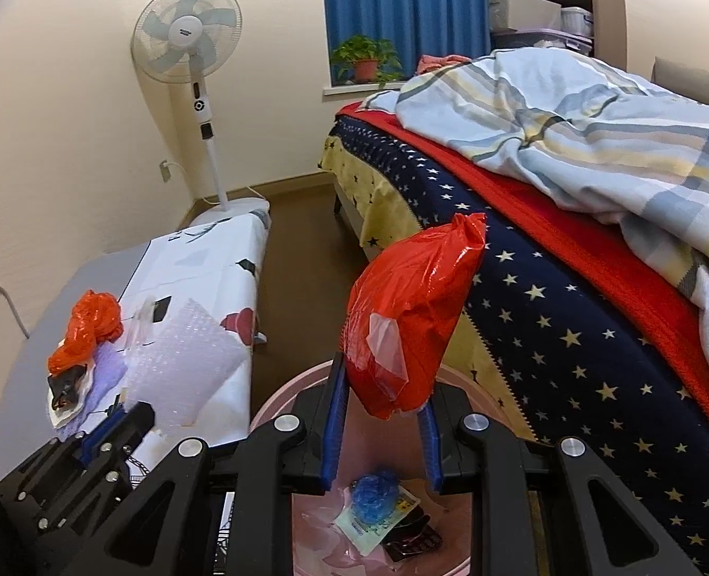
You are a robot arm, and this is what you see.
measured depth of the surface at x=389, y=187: 456 mm
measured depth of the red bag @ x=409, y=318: 84 mm
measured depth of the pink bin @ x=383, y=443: 391 mm
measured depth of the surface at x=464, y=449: 69 mm
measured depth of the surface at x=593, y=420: 141 mm
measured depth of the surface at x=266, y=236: 604 mm
